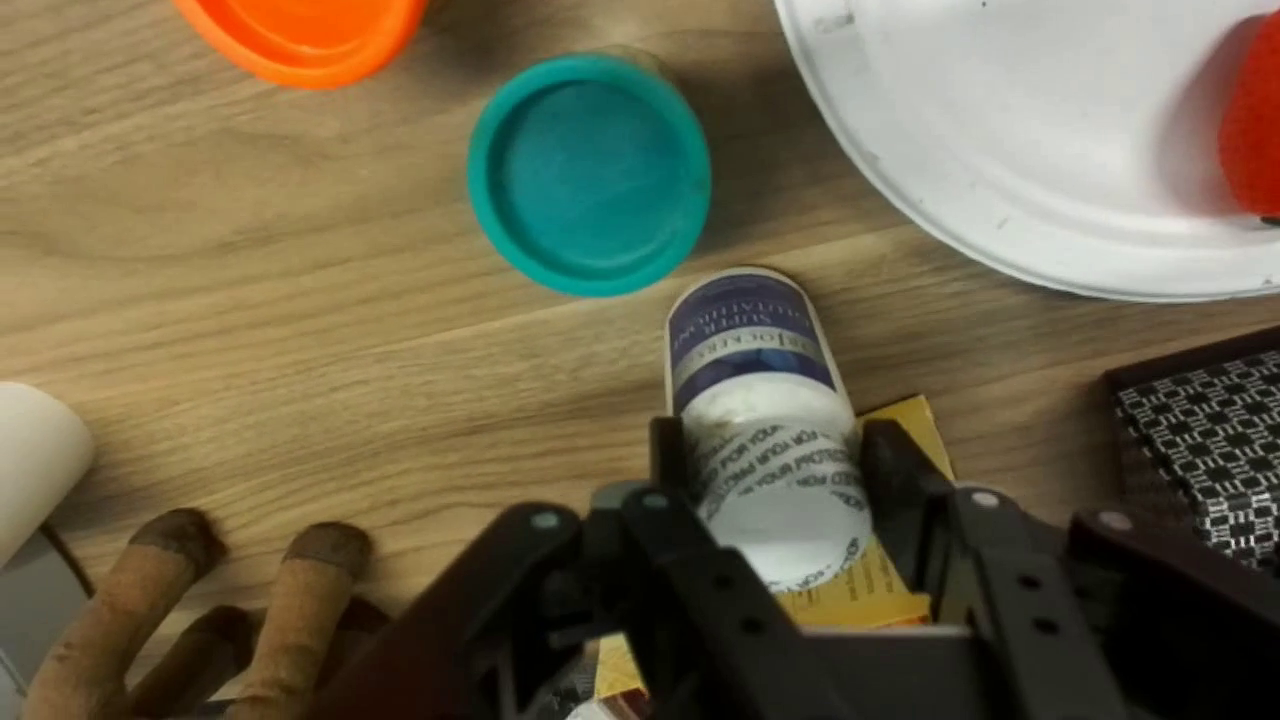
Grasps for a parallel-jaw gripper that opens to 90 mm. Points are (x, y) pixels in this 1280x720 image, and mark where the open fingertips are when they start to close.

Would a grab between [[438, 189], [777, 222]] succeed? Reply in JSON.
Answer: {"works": true}

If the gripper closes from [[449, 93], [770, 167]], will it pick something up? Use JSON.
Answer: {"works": true}

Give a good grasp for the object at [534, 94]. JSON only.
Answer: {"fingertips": [[466, 64], [738, 219]]}

